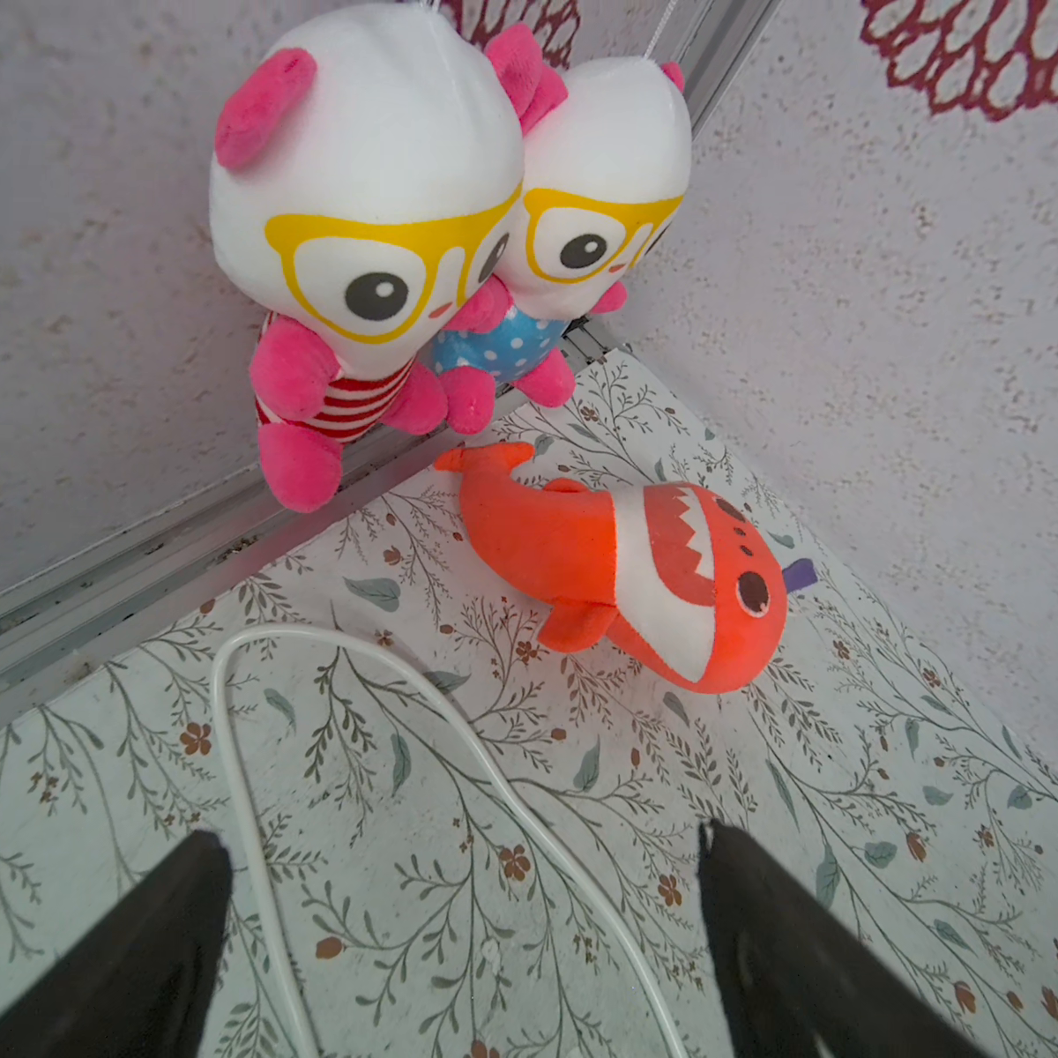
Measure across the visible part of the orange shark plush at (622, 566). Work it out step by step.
Actual size ≈ 18.1 cm
Opposite edges: (464, 519), (785, 615)
Apparent size = √((785 - 464)² + (615 - 519)²) = 335 px
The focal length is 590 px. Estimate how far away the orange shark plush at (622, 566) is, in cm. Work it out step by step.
Distance from the camera = focal length · actual size / apparent size = 590 · 18.1 / 335 = 31.9 cm
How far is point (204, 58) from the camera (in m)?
0.197
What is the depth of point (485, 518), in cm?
34.6
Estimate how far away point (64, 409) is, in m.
0.257
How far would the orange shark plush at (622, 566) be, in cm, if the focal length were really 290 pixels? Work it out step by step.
Distance from the camera = focal length · actual size / apparent size = 290 · 18.1 / 335 = 15.7 cm
